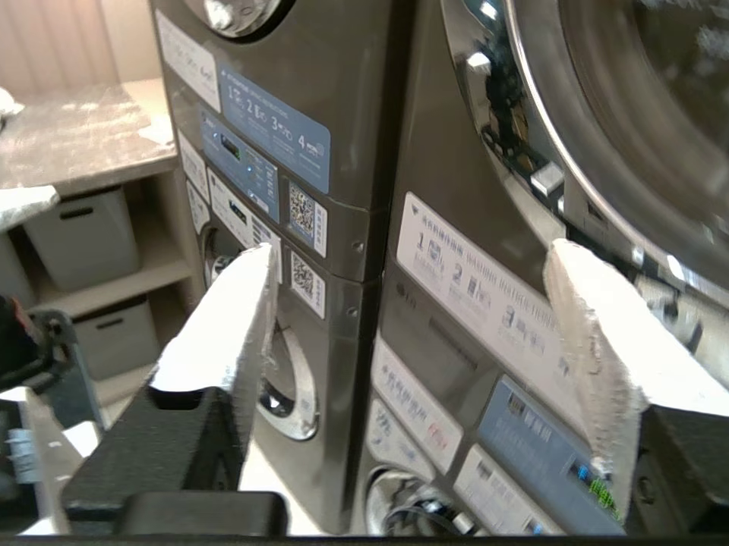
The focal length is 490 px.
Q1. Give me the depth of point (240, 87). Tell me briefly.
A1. I'd estimate 72.3 cm.

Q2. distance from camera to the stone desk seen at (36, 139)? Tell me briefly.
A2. Approximately 122.1 cm.

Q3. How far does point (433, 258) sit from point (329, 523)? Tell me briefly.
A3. Roughly 105.2 cm in a straight line.

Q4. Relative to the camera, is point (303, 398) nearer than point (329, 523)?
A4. Yes.

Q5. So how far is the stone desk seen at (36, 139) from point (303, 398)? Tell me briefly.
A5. ~92.3 cm

